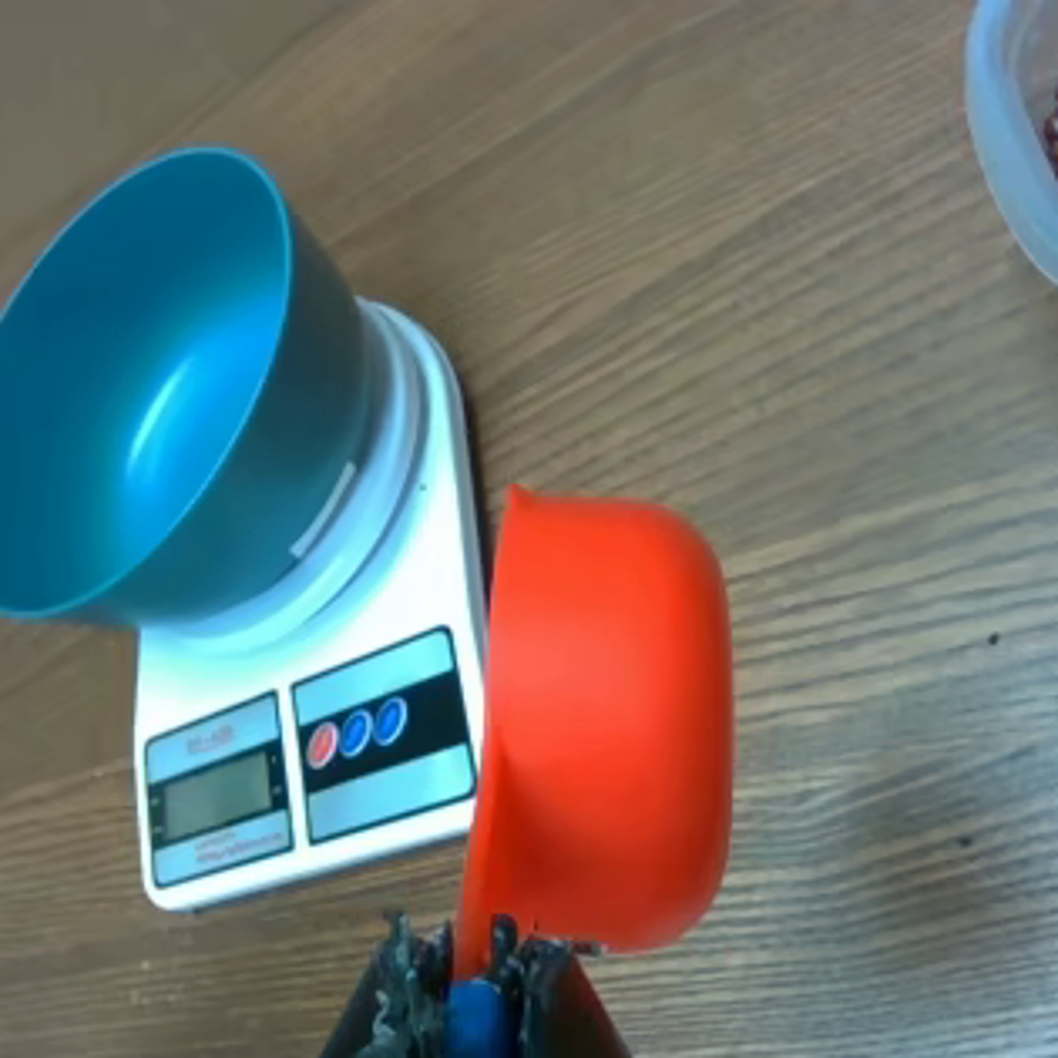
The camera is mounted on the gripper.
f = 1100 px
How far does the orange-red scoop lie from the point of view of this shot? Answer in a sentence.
That's 12 centimetres.
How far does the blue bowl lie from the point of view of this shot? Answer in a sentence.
That's 43 centimetres.
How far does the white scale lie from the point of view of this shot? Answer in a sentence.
That's 37 centimetres.
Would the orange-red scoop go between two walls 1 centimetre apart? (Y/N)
N
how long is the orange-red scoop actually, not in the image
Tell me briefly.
Roughly 5 centimetres at its longest.
